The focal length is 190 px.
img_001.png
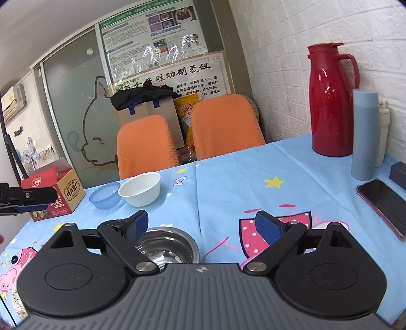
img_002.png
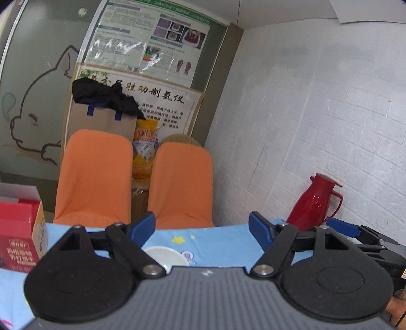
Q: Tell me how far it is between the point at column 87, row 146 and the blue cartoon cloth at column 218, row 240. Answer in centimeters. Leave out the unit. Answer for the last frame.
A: 67.4
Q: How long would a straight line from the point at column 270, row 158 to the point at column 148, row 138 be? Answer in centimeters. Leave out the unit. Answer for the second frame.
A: 77.6
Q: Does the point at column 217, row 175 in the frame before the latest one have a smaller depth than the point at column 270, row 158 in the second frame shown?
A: Yep.
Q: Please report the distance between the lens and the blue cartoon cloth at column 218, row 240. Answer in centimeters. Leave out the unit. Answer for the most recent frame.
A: 56.0
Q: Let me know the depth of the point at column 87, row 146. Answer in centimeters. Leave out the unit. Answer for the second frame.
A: 70.7
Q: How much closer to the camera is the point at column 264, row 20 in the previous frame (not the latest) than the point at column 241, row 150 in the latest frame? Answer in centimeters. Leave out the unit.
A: 42.2
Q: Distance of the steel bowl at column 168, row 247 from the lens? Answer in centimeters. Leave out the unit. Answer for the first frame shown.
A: 26.0
